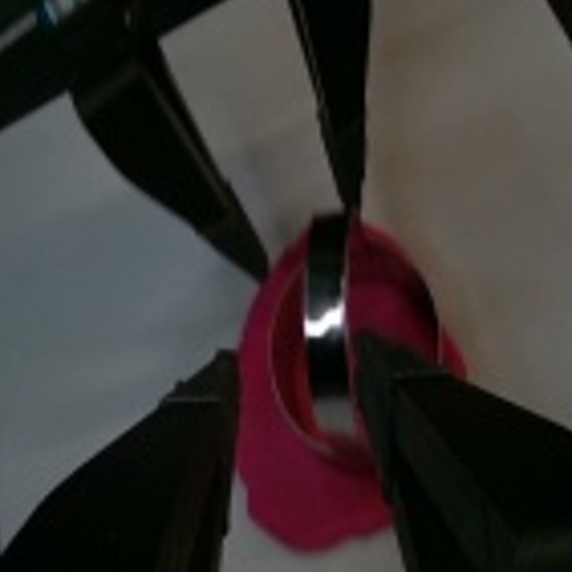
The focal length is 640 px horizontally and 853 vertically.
Less than 12 cm from the camera: is that where pixel [306, 509] is?
1. Yes 2. No
2

Say how far pixel [221, 415] is from pixel [212, 350].
1. 3.7 cm 2. 7.2 cm 3. 14.0 cm
3

Who's closer to the camera, pixel [298, 537] or pixel [212, 350]?
1. pixel [212, 350] 2. pixel [298, 537]
2

How far into the scene is pixel [221, 415], counting from the camera?
1. 11.8 cm 2. 23.2 cm 3. 45.5 cm 4. 6.0 cm
1

